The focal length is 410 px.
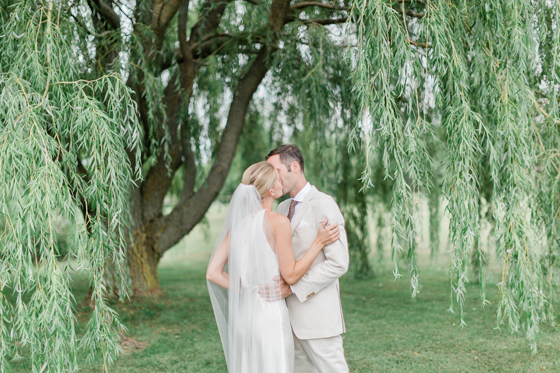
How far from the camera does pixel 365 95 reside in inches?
97.5

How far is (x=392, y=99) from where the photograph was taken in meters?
2.45

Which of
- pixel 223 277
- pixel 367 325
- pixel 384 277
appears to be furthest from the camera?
pixel 384 277

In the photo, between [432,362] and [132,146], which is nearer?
[132,146]

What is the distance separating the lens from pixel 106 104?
3738 mm

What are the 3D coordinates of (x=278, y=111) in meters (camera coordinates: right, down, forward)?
(-0.02, -1.02, 5.57)

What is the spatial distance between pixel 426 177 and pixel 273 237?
1.16 meters

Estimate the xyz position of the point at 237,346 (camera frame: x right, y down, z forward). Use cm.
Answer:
(-22, 82, 208)

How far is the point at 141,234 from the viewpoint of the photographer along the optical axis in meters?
5.07

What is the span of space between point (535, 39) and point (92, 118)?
282 centimetres

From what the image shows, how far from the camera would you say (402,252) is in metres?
6.14

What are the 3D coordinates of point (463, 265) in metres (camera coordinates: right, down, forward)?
(1.13, 0.48, 2.49)

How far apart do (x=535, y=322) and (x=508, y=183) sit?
0.94 m

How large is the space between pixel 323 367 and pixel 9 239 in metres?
1.73

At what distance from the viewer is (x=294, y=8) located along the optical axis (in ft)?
13.6

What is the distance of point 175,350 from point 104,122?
2.47 m

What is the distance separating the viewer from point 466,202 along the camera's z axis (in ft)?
8.19

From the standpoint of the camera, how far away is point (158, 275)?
8359 mm

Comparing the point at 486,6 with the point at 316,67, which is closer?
the point at 486,6

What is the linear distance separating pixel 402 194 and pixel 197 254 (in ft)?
33.5

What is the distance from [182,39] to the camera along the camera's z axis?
4270mm

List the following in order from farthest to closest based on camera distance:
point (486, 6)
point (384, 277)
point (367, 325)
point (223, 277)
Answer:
point (384, 277) → point (367, 325) → point (486, 6) → point (223, 277)

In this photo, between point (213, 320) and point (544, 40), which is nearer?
point (544, 40)
